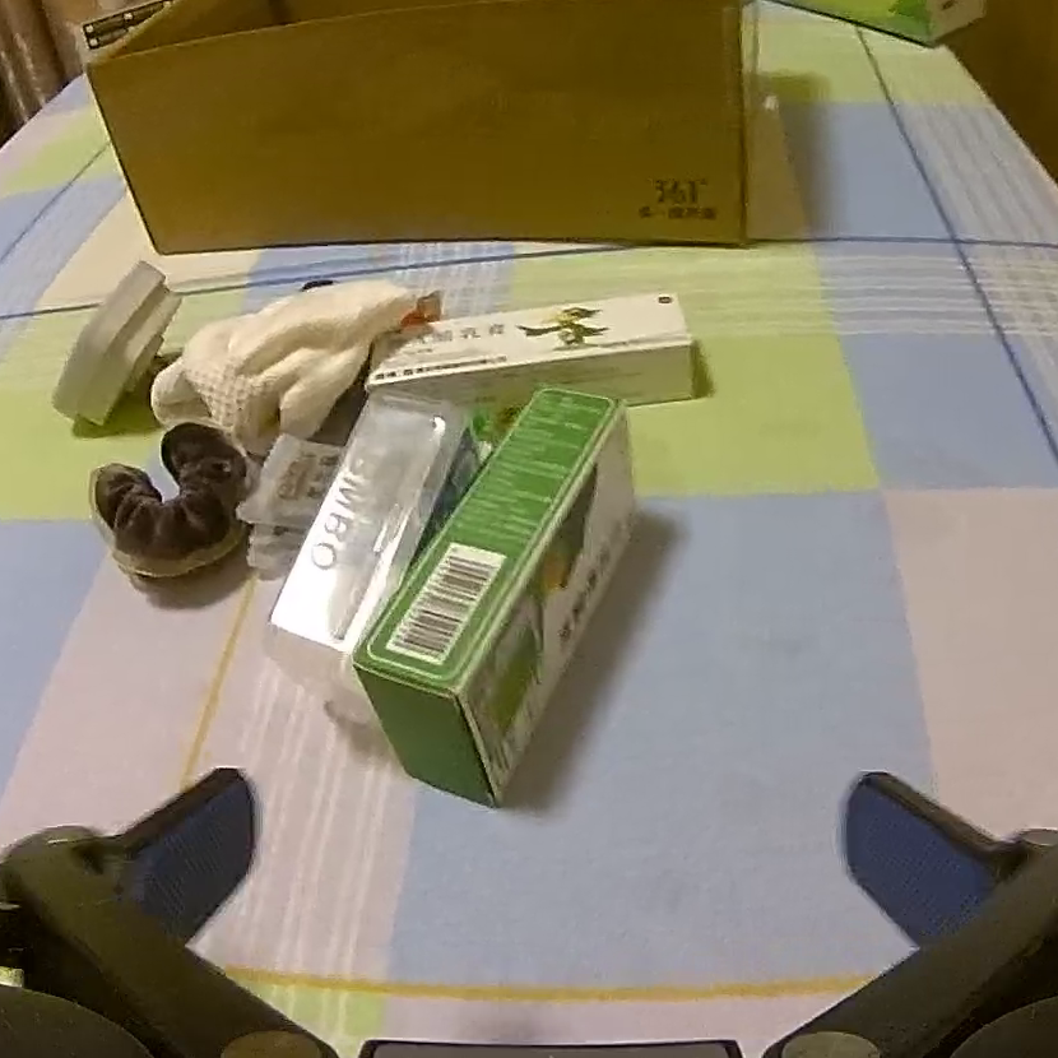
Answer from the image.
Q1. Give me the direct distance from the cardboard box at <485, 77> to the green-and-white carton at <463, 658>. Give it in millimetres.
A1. Roughly 286 millimetres in a straight line.

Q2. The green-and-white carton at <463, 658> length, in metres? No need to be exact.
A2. Probably 0.13 metres.

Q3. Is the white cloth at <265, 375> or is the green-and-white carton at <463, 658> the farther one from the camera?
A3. My answer is the white cloth.

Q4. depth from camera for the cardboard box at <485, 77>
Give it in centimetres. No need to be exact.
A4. Maybe 39 centimetres.

